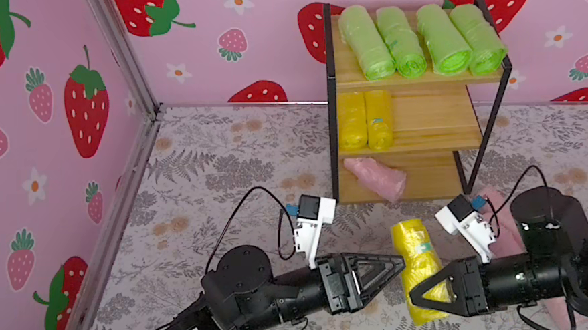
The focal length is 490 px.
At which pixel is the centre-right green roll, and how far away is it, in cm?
(485, 50), 77.2 cm
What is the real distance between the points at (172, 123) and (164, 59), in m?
0.161
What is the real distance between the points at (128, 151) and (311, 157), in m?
0.452
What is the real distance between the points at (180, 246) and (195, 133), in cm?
31.0
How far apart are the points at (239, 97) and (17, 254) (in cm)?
61.0
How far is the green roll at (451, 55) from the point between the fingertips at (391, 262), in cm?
35.0
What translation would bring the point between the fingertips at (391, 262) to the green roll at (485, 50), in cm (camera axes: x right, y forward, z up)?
15.8, 13.9, 30.4
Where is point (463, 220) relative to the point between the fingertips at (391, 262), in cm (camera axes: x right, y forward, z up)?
8.9, -1.7, 5.7
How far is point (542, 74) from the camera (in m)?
1.204
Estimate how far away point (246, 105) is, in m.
1.242
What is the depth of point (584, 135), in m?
1.184
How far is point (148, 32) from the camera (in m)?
1.089
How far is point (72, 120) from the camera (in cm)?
94.5
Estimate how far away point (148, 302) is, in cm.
91.2
